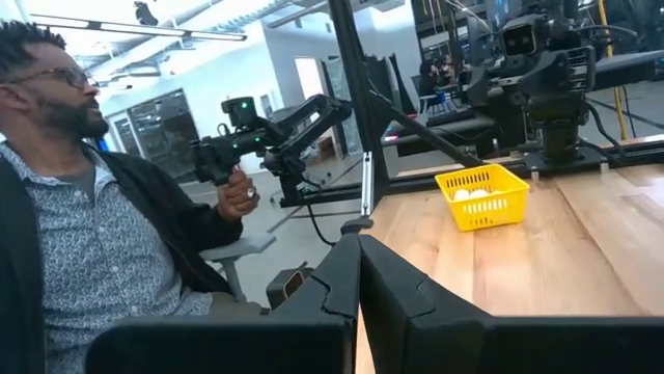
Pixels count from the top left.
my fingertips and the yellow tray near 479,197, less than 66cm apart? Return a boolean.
true
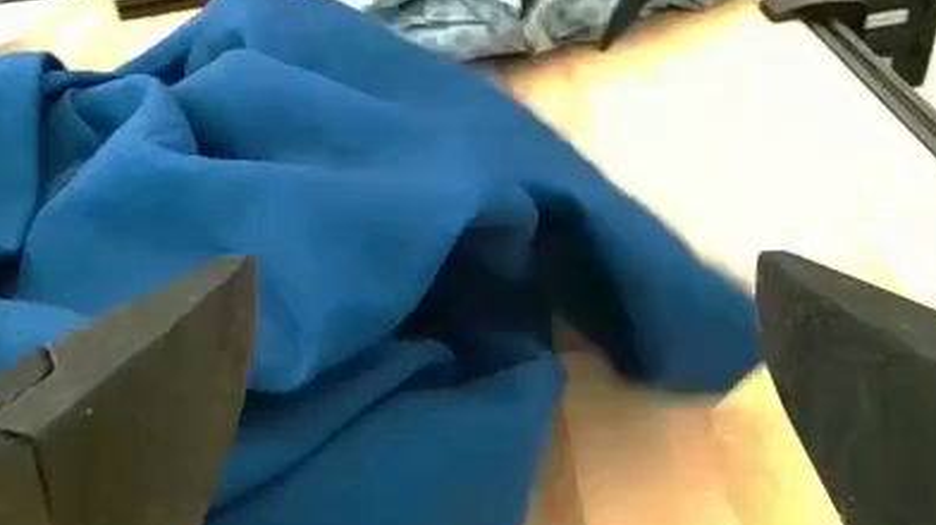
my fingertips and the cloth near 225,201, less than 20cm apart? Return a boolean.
true
